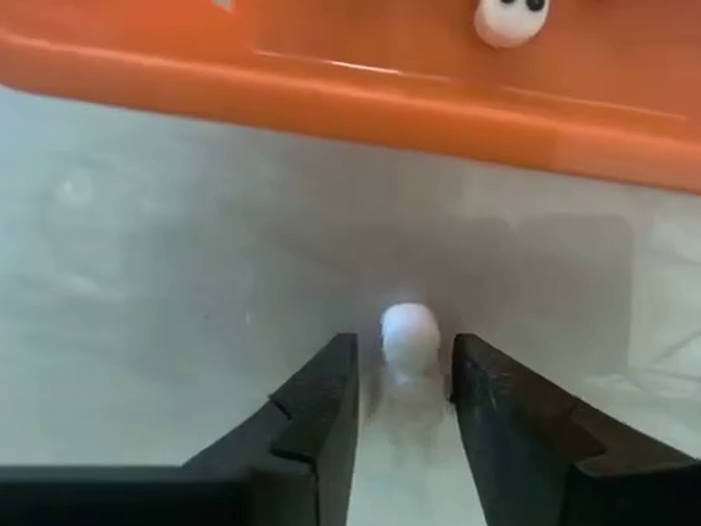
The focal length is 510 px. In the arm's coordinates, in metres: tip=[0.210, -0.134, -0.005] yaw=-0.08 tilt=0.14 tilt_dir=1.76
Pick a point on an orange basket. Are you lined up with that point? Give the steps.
Orange basket: pixel (341, 94)
Spot straight below the gripper: (417, 364)
Offset right in the image ≈ -0.011 m
Offset up in the image ≈ 0.048 m
Image right, in the arm's axes = (cos(yaw), sin(yaw)) = (cos(-0.08), sin(-0.08)) = (0.997, -0.080)
Image up, in the arm's axes = (-sin(yaw), cos(yaw)) = (0.080, 0.997)
Move = offset right × image right + offset up × image up = -0.011 × (0.997, -0.080) + 0.048 × (0.080, 0.997) = (-0.007, 0.049) m
Goal = tip + move = (0.210, -0.134) + (-0.007, 0.049) = (0.203, -0.085) m
Length of the move = √((-0.007)² + 0.049²) = 0.049 m
Lined up (within 0.02 m)? 0.049 ≥ 0.02, so no
